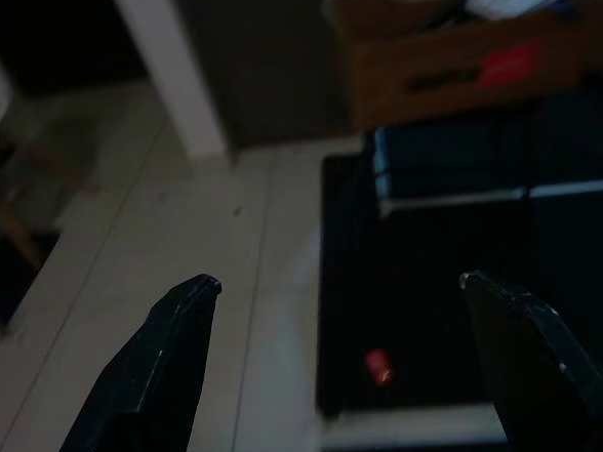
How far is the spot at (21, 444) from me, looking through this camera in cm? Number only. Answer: 97
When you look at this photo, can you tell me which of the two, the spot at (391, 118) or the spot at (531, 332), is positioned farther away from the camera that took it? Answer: spot at (391, 118)
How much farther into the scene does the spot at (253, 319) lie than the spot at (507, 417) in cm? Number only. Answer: 98
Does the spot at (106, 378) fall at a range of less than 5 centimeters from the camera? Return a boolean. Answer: false
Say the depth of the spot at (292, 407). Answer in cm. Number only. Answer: 89
